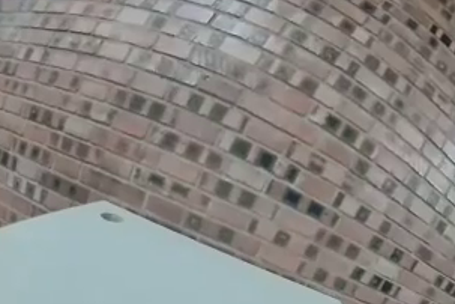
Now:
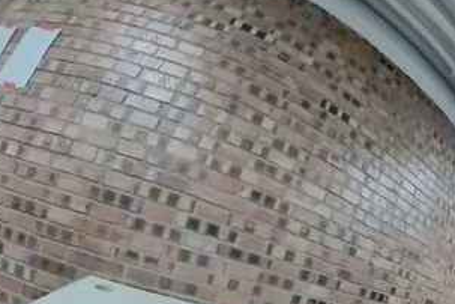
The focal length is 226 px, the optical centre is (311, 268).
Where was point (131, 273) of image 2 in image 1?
[153, 203]
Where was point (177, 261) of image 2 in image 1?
[214, 195]
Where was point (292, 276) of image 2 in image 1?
[359, 241]
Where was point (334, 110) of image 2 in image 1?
[446, 41]
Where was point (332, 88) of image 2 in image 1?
[445, 15]
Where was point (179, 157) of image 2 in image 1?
[234, 59]
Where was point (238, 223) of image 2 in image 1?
[301, 156]
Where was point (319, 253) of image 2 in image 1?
[400, 219]
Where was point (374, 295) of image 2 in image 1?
[450, 287]
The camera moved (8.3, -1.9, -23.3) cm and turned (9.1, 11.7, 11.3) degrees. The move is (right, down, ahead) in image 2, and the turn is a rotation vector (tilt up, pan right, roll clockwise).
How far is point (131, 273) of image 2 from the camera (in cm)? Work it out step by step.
Match in image 1: (153, 203)
Lens distortion: too large to triangulate
Depth ≈ 68.6 cm
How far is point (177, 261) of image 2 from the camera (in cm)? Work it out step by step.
Match in image 1: (214, 195)
Lens distortion: too large to triangulate
Depth ≈ 75.7 cm
